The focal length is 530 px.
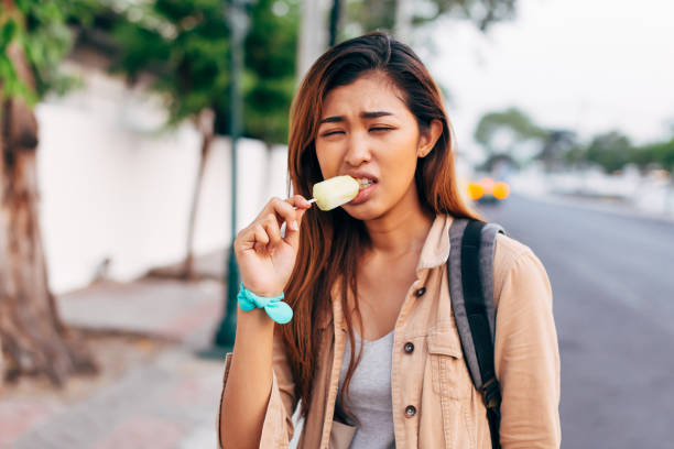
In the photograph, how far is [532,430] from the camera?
4.66 ft

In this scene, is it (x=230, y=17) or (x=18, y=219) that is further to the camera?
(x=230, y=17)

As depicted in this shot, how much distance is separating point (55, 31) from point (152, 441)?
5384 millimetres

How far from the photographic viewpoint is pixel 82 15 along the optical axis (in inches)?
291

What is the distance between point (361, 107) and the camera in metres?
1.61

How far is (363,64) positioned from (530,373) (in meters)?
1.02

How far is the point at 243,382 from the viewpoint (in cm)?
156

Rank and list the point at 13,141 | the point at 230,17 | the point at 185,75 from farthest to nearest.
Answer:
the point at 185,75
the point at 230,17
the point at 13,141

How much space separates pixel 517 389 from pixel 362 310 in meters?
0.54

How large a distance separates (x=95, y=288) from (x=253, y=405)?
7.74 metres

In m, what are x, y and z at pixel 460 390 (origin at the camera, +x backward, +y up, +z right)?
(-1.47, -0.46, 0.35)

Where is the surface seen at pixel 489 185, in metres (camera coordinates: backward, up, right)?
(-25.36, 1.87, 7.31)

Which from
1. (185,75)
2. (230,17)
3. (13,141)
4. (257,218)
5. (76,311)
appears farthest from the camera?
(185,75)

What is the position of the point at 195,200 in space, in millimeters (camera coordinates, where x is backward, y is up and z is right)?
(-9328, 417, -2494)

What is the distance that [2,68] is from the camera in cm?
352

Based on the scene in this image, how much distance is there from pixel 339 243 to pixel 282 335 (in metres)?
0.40

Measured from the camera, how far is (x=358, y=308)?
1746 millimetres

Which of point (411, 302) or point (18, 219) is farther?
point (18, 219)

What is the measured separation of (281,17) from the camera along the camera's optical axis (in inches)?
325

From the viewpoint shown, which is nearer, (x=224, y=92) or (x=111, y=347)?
(x=111, y=347)

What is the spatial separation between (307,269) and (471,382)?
66cm

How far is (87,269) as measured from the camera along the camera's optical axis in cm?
851

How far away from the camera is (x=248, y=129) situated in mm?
11055
